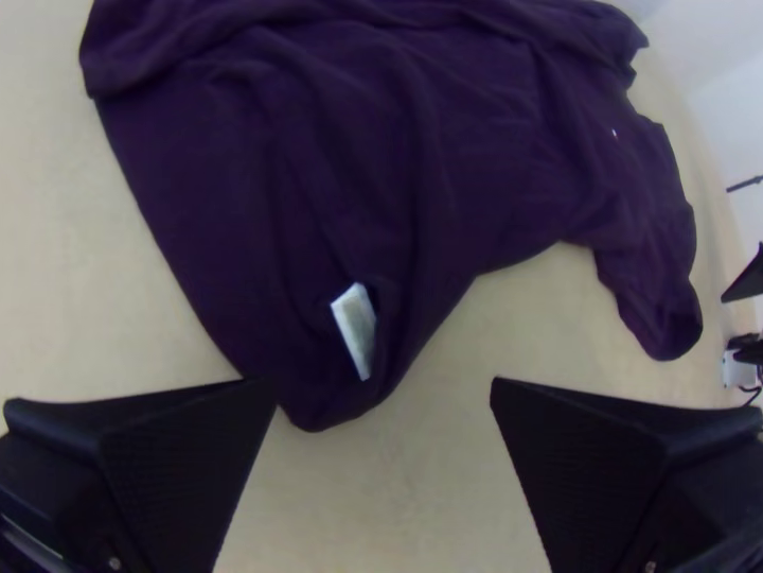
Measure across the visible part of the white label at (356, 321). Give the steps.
Real span ≈ 3.7 cm
Opposite edges: (345, 291), (372, 364)
Span in pixels = √((372 − 345)² + (364 − 291)²) = 78 px
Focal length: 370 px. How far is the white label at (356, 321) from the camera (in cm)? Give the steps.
Distance from the camera = focal length × real span ÷ span in pixels = 370 × 3.7 ÷ 78 = 17.6 cm
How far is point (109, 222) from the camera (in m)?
0.147
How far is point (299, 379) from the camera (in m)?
0.166
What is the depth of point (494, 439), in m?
0.199
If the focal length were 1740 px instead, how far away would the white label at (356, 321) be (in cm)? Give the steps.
Distance from the camera = focal length × real span ÷ span in pixels = 1740 × 3.7 ÷ 78 = 82.5 cm
